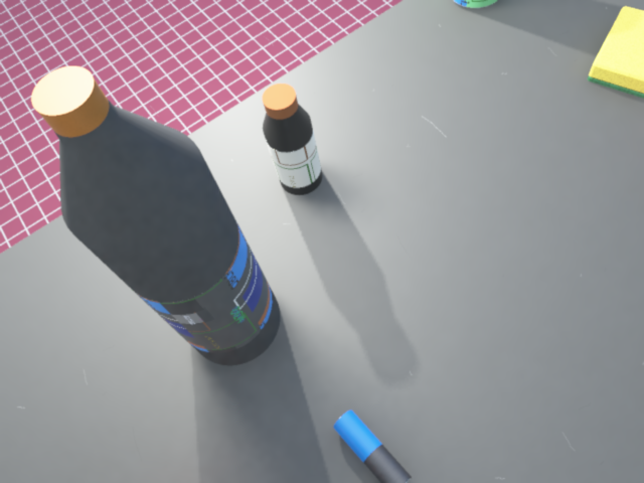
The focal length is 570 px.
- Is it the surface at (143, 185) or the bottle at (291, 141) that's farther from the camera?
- The bottle at (291, 141).
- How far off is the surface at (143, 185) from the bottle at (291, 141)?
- Around 23.7 centimeters.
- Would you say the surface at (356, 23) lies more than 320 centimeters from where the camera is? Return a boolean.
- False
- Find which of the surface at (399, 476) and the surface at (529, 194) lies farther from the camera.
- The surface at (529, 194).
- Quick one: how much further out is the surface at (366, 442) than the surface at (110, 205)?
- Around 15.4 centimeters.
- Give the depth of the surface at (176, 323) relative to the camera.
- Around 42.2 centimeters.
